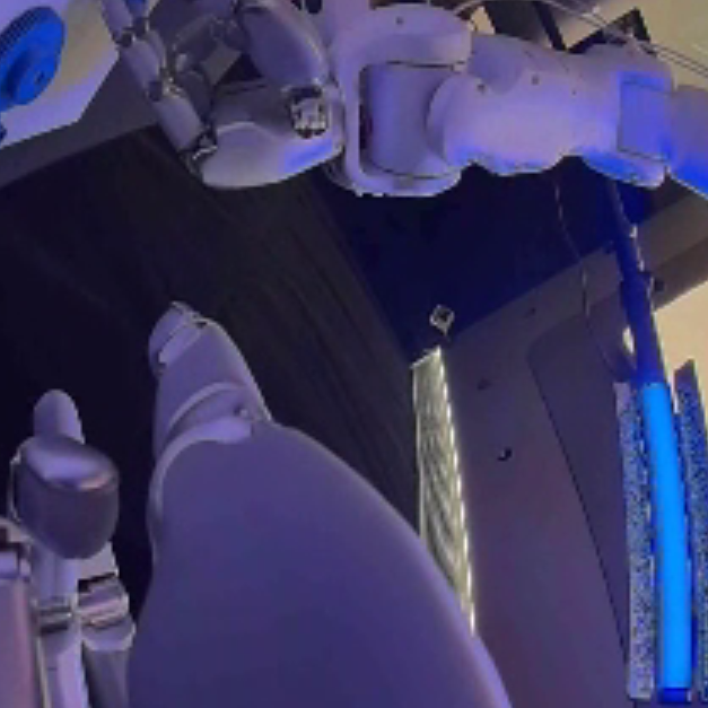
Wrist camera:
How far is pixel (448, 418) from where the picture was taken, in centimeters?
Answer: I'd estimate 307 cm.
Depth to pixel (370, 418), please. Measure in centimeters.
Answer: Approximately 206 cm.
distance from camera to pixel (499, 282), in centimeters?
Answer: Pixel (499, 282) sits about 341 cm away.
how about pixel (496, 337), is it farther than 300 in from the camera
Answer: Nope.
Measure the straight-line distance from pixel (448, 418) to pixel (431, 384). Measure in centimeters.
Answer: Roughly 34 cm in a straight line.
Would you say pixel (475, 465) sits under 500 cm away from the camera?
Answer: Yep.
